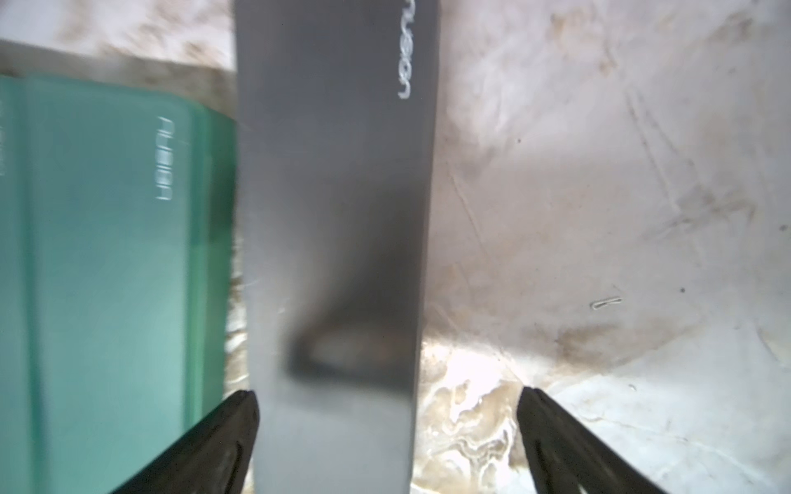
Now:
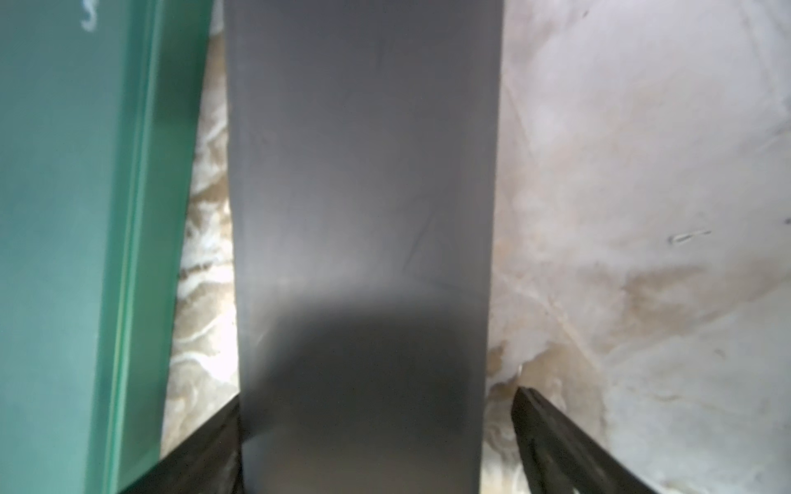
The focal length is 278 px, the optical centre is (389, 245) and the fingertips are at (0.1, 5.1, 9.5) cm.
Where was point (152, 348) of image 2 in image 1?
[213, 392]
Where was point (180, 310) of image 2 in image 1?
[228, 360]
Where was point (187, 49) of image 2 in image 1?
[225, 188]
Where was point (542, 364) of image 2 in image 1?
[497, 396]
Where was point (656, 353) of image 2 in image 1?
[583, 387]
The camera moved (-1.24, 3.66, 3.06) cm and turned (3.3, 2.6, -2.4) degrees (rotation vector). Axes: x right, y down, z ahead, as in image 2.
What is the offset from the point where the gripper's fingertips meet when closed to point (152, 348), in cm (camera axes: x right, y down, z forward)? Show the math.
Same point in image 1: (213, 392)
Lens distortion: small, but non-square pixels can throw off triangulation
Estimated depth: about 9.3 cm
Right of the camera: about -8.0 cm
Down from the camera: about 3.2 cm
Offset = (right, down, depth) - fingertips = (-8.0, 3.2, 9.3) - (0.1, 5.1, 9.5) = (-8.1, -1.9, -0.2) cm
Is that point where the fingertips would close? no
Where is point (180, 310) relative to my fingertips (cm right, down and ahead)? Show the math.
Same point in image 1: (228, 360)
Lens distortion: small
With the camera's turn undone = (228, 360) rotated by (-3.3, -2.6, 2.4) degrees = (201, 375)
Shift in y = 375 - 310 = 65 px
Pixels from centre = 375 - 245 = 130 px
Depth = (focal length * move down - pixels from centre * move ahead) / shift = (278 * 3.66 - 130 * 3.06) / 65 = (1017.48 - 397.8) / 65 = 619.68 / 65 = 9.5 cm
Right of the camera = (x - centre x) * depth / focal length = (180 - 389) * 9.5 / 278 = -7.1 cm
Down from the camera = (y - centre y) * depth / focal length = (310 - 245) * 9.5 / 278 = 2.2 cm
Offset = (right, down, depth) - fingertips = (-7.1, 2.2, 9.5) - (0.1, 5.1, 9.5) = (-7.2, -2.9, 0.0) cm
Is that point where the fingertips would close? no
